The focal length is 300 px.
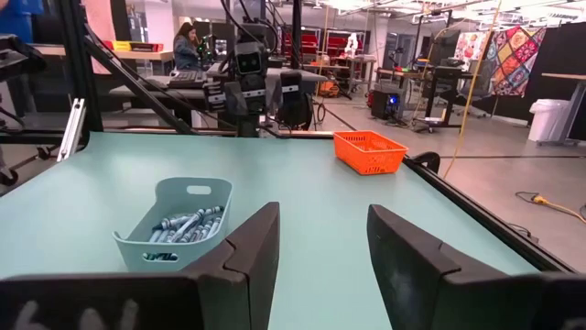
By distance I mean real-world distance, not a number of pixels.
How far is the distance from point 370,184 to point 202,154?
0.356m

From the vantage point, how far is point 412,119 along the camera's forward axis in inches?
177.87

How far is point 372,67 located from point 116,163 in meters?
4.721

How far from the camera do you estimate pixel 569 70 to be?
4.284 meters

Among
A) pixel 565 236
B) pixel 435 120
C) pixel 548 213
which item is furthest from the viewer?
pixel 435 120

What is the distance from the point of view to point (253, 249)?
6.9 cm

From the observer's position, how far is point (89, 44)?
0.623m

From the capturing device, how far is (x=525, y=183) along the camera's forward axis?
9.349 ft

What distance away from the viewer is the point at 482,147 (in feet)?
12.899

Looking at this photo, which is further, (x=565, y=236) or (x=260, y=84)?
(x=565, y=236)

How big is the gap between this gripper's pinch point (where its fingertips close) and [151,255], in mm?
230

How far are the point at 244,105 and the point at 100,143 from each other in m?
0.363

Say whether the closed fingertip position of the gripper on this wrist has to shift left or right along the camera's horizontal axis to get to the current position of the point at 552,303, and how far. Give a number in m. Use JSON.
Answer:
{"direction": "right", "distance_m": 0.023}

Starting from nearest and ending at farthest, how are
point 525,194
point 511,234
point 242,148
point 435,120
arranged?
point 511,234 → point 242,148 → point 525,194 → point 435,120

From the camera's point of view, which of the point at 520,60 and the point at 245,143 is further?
the point at 520,60

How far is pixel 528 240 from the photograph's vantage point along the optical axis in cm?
40.4

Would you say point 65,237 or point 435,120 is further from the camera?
point 435,120

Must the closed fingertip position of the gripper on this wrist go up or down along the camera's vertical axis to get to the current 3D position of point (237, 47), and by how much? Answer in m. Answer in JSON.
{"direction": "up", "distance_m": 0.236}

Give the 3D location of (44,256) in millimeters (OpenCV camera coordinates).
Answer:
(-275, 97, 319)

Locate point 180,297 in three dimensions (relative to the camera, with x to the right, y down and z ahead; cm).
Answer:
(-1.5, 1.6, 3.7)

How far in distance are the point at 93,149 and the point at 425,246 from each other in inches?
28.62

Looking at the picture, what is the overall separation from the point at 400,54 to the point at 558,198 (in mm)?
2998

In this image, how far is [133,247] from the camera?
0.262 m

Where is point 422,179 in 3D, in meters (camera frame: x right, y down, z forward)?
(0.259, 0.026, 0.622)

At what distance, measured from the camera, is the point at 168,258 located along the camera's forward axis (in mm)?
277

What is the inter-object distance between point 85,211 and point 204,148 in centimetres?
29.5

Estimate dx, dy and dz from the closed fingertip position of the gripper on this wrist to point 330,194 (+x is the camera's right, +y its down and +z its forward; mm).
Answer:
(45, 31, 414)
